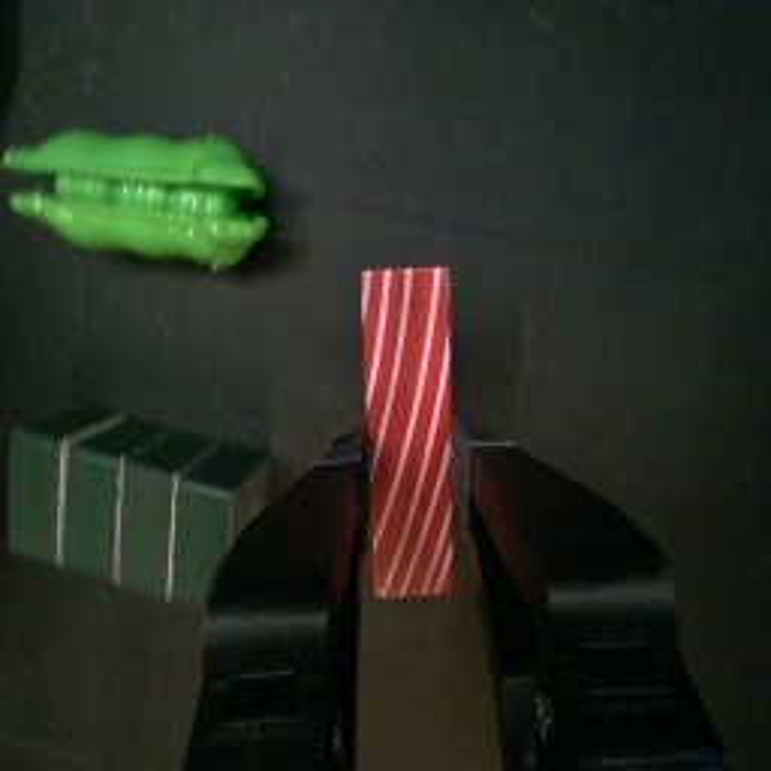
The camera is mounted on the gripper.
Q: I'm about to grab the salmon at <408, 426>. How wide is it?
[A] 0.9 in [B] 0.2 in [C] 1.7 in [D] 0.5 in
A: [A] 0.9 in
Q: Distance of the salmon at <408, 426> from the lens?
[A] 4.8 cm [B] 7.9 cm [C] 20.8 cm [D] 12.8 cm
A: [D] 12.8 cm
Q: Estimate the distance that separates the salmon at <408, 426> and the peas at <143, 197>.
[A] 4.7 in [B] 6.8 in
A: [A] 4.7 in
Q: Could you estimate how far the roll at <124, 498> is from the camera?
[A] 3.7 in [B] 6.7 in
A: [B] 6.7 in
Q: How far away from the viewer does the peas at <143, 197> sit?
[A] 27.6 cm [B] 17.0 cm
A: [B] 17.0 cm
